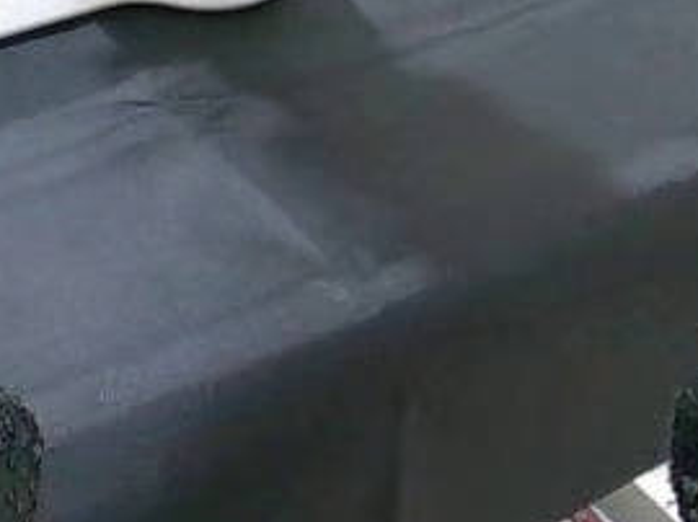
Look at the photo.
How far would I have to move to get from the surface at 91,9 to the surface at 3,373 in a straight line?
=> 137 mm
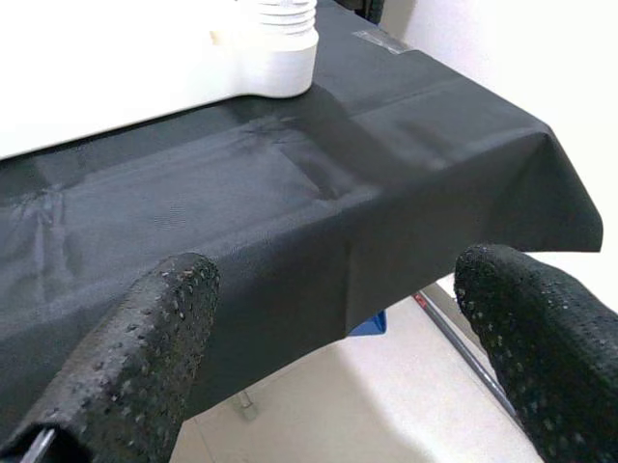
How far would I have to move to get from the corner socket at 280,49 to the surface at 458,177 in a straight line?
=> 148 mm
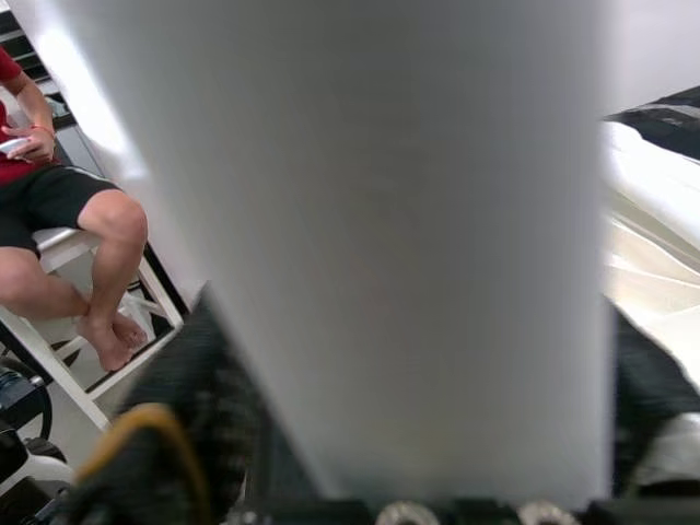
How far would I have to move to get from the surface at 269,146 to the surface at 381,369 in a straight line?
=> 32 mm
